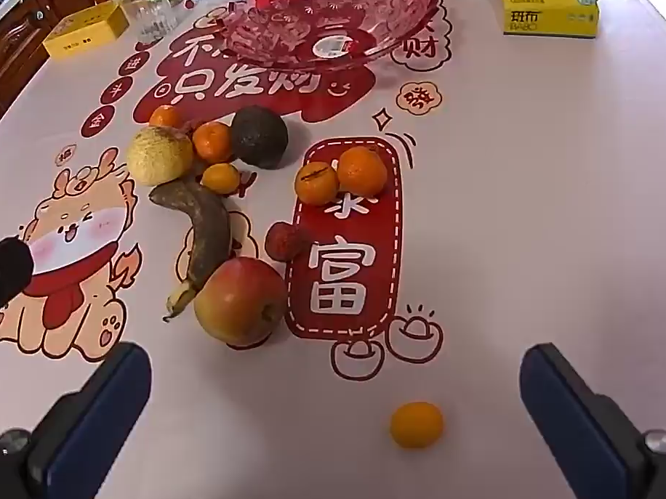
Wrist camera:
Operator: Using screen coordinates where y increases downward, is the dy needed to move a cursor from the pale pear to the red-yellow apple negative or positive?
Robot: Positive
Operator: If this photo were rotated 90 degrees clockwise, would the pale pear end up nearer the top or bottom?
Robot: Top
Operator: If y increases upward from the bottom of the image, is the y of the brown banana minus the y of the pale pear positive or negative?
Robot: Negative
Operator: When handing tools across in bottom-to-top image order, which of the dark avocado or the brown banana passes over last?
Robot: The dark avocado
